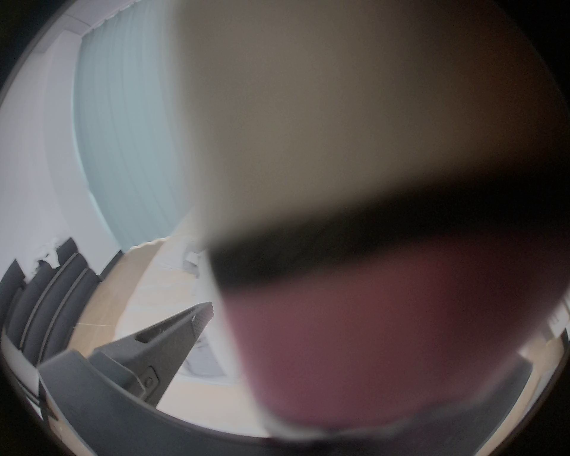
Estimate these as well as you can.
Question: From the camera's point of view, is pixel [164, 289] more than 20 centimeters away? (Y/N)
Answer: Y

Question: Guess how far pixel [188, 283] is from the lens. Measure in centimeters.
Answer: 34.1 centimeters

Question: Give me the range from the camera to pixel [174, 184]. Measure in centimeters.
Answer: 126.4 centimeters

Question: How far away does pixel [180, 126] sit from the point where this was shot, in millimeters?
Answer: 1023 millimeters

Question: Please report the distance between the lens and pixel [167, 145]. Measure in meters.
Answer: 1.073 meters

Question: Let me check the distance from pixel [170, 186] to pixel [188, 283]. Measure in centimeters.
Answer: 137.7 centimeters

